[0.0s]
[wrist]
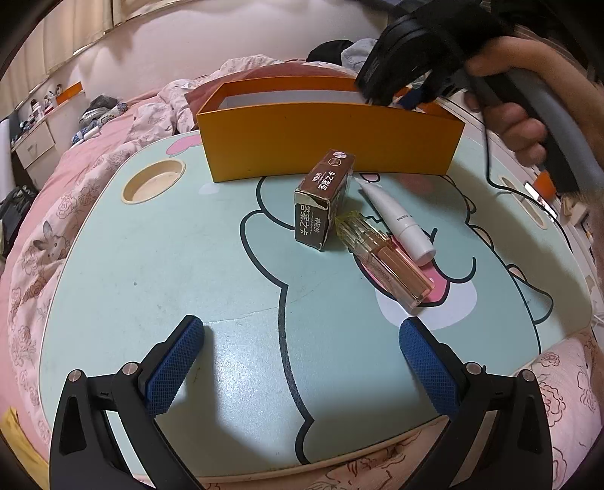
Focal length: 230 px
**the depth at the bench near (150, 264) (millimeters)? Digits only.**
141

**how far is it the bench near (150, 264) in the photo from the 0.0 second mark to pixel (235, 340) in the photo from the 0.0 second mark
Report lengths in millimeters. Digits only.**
87

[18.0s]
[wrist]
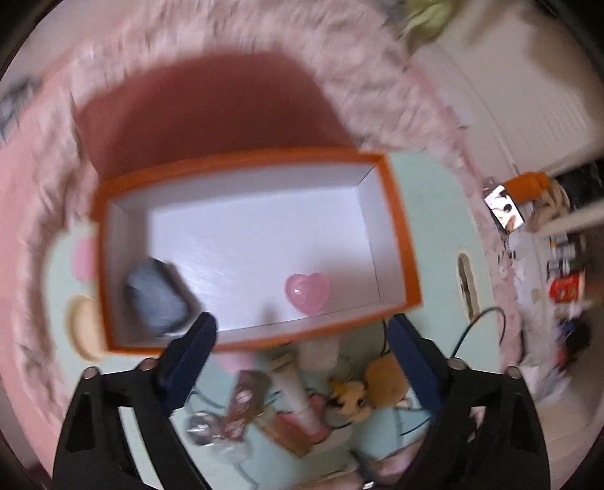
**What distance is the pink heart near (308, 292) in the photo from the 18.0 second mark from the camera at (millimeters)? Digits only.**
186

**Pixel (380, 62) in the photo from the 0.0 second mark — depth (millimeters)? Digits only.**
91

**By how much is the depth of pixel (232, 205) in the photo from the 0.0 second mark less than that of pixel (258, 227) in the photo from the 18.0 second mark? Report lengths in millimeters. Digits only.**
27

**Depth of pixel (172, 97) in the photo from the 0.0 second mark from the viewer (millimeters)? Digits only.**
533

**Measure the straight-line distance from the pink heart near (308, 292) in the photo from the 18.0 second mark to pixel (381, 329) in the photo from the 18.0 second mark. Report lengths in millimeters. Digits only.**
87

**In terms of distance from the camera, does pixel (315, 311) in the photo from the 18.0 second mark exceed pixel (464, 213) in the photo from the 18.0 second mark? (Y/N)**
N

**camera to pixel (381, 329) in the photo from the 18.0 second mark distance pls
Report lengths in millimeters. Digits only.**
207

